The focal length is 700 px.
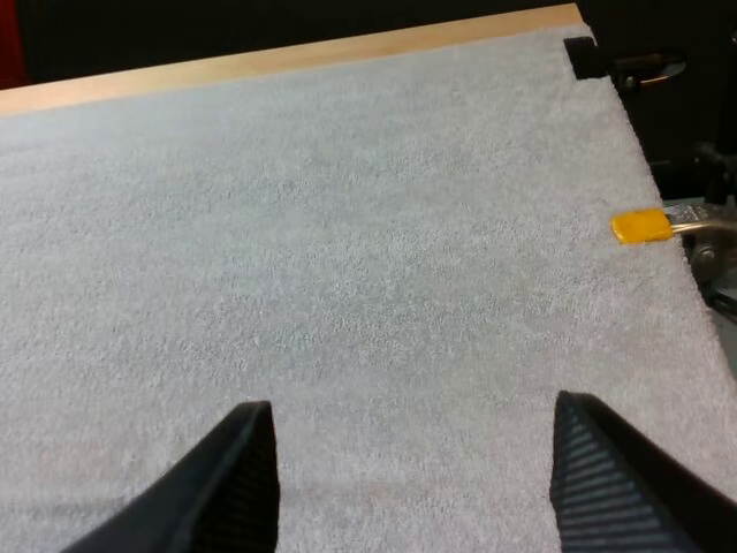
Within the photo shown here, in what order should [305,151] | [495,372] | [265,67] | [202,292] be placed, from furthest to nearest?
[265,67] → [305,151] → [202,292] → [495,372]

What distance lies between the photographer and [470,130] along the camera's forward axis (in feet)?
1.869

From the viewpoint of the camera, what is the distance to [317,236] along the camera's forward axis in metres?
0.513

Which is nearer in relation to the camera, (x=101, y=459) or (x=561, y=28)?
(x=101, y=459)

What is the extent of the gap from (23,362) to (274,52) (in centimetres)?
41.1

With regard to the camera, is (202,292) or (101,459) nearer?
(101,459)

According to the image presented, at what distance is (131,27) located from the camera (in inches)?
41.55

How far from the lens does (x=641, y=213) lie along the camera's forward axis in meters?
0.462

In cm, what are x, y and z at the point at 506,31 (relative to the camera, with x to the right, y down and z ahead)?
(12.4, -24.5, 67.6)

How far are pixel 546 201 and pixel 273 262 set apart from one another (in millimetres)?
197

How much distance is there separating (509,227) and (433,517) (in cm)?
21.4

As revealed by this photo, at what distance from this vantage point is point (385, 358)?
419 millimetres

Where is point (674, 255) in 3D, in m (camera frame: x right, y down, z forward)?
(0.182, -0.020, 0.433)

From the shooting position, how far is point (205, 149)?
0.631 metres

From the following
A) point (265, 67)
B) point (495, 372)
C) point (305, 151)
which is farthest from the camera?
point (265, 67)

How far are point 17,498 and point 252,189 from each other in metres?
0.282

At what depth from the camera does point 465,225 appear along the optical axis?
48.9 cm

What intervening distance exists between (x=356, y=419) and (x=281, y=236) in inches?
7.12

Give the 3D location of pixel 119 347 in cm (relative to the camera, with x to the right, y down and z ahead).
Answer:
(-17.2, 4.0, 47.2)

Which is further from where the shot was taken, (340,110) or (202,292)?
(340,110)

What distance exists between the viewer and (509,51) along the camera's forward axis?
2.127 feet

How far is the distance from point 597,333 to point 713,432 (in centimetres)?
8.2

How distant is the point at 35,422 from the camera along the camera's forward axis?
1.439ft
